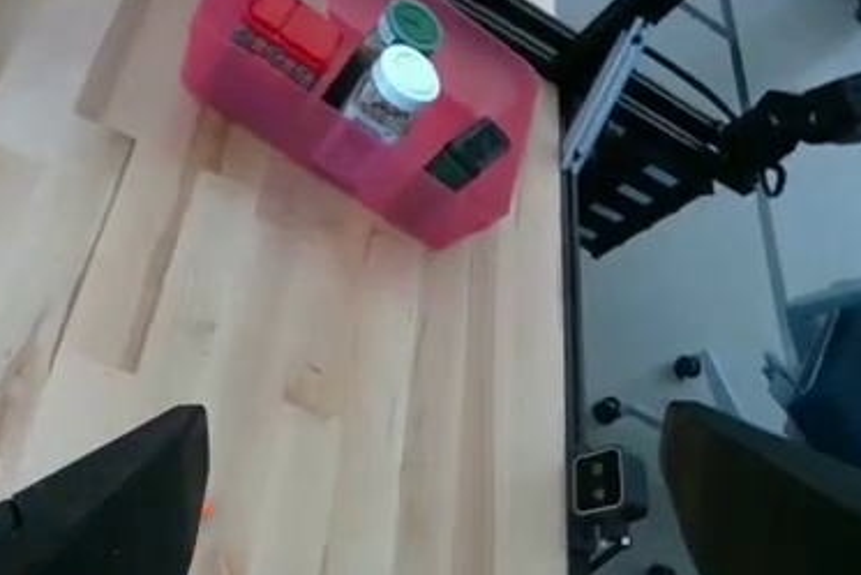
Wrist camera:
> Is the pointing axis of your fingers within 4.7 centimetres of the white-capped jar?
yes
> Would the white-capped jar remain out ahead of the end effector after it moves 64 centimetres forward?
no
